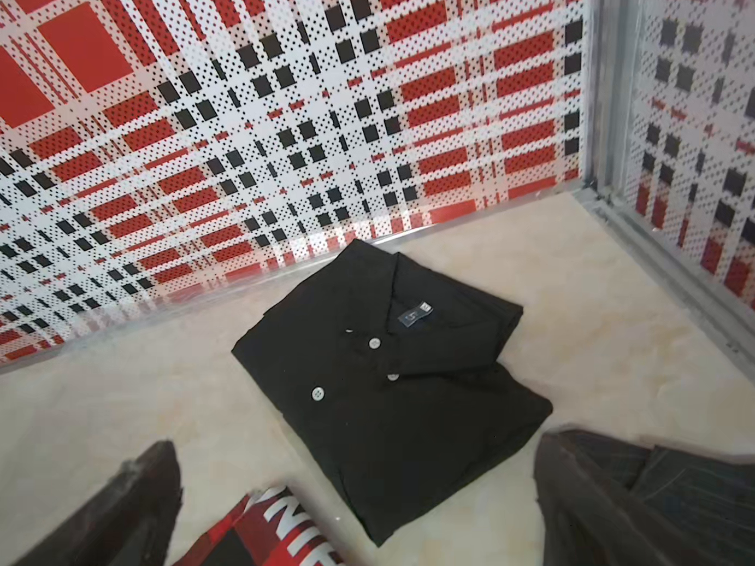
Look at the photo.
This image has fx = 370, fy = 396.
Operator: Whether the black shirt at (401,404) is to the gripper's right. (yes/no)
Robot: Yes.
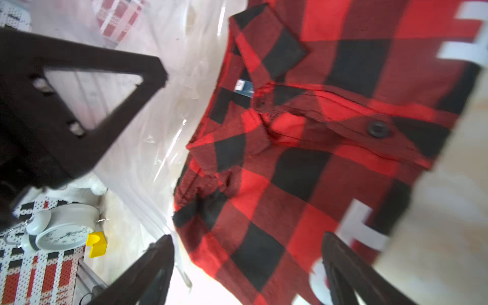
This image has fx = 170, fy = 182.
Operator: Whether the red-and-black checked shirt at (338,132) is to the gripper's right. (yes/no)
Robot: Yes.
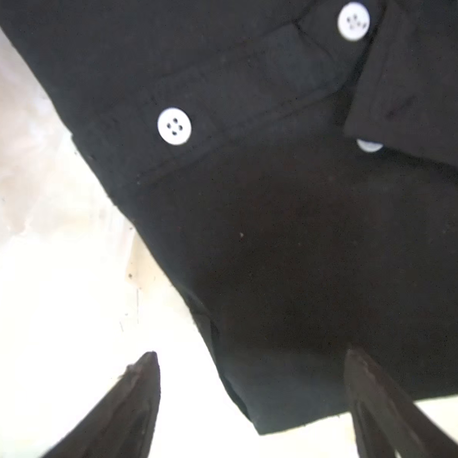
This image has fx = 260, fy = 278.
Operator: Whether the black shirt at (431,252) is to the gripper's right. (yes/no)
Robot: Yes.
